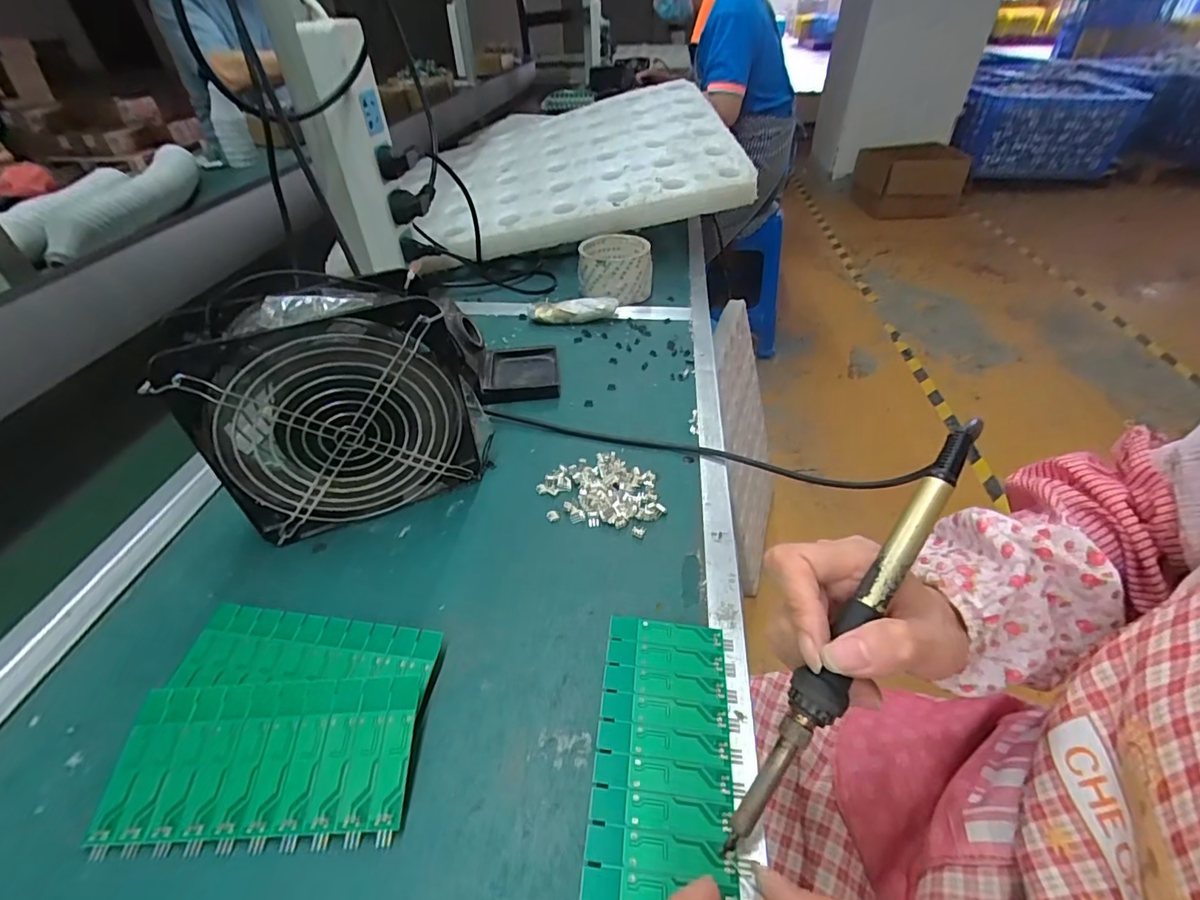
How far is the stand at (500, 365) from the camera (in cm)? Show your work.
Edges: (433, 300), (558, 360)
Physical size ≈ 12.7 cm
Size in pixels = sqrt((558 - 433)^2 + (360 - 300)^2) = 139 px
Focal length ≈ 520 px
Distance = focal length * physical size / size in pixels = 520 * 12.7 / 139 = 47.5 cm
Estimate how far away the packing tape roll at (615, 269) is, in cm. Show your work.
Edges: (577, 269), (652, 269)
Physical size ≈ 8.9 cm
Size in pixels = 652 - 577 = 75 px
Distance = focal length * physical size / size in pixels = 520 * 8.9 / 75 = 61.7 cm
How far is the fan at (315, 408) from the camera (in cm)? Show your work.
Edges: (140, 393), (472, 393)
Physical size ≈ 21.8 cm
Size in pixels = 472 - 140 = 332 px
Distance = focal length * physical size / size in pixels = 520 * 21.8 / 332 = 34.1 cm
